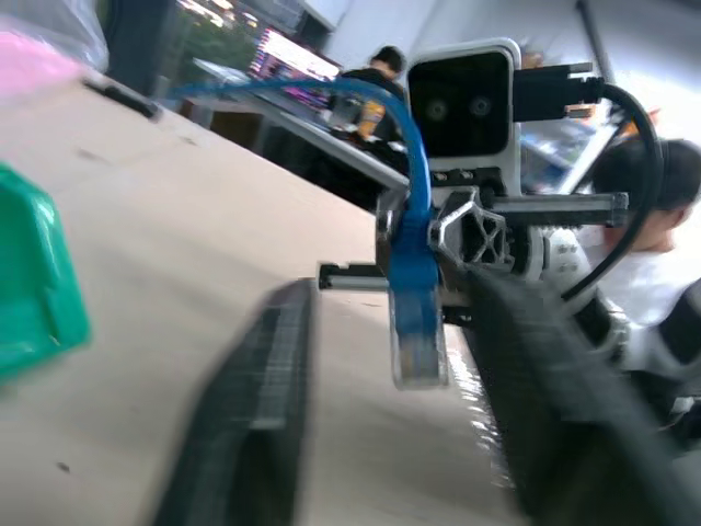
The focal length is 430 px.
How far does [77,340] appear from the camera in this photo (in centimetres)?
18.1

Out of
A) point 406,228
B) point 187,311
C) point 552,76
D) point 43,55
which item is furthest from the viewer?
point 43,55

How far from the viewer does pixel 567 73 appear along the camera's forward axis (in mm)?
168

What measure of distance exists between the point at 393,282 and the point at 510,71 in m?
0.113

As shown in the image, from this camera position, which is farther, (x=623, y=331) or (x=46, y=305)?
(x=623, y=331)

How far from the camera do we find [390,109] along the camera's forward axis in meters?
0.116

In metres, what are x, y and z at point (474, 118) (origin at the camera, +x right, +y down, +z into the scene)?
(0.051, -0.060, 0.177)

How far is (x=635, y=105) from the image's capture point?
0.174 meters

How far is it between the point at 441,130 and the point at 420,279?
0.340ft

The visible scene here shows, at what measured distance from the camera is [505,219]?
0.163 metres

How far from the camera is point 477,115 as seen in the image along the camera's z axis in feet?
0.579

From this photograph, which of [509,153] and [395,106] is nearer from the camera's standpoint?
[395,106]

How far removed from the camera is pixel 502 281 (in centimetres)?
9.5

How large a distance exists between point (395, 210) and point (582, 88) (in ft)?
0.352

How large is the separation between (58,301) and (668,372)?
0.379 meters

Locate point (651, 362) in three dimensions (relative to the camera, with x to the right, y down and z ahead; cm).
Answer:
(22.3, 7.2, 31.6)

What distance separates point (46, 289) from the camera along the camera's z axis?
0.173 m

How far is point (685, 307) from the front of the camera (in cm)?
30.8

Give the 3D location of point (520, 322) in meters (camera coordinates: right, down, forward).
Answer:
(0.029, 0.010, 0.074)

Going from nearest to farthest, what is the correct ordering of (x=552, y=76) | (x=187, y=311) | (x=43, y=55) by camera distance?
(x=552, y=76) < (x=187, y=311) < (x=43, y=55)

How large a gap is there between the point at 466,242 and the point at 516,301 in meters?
0.066

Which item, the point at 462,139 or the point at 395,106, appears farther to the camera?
the point at 462,139

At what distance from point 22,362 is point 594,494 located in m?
0.194
